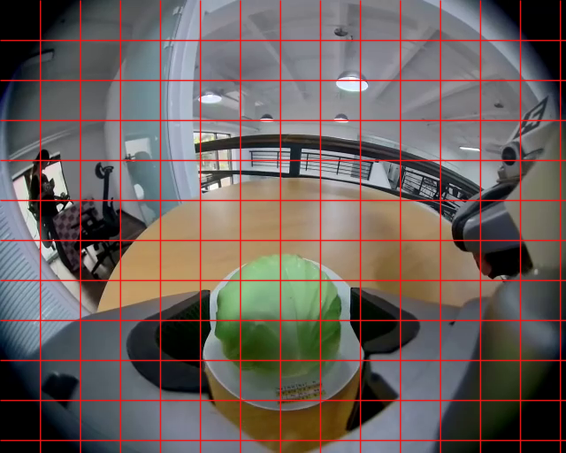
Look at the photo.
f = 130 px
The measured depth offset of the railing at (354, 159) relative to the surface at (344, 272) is 487.9 centimetres.
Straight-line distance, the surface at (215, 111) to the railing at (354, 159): 572.8 centimetres.
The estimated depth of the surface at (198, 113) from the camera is 300.4 centimetres.
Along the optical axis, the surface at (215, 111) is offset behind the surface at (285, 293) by 337.9 centimetres.
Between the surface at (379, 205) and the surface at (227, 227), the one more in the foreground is the surface at (227, 227).
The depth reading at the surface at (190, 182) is 80.1 centimetres.
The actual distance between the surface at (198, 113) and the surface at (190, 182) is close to 433.4 centimetres.
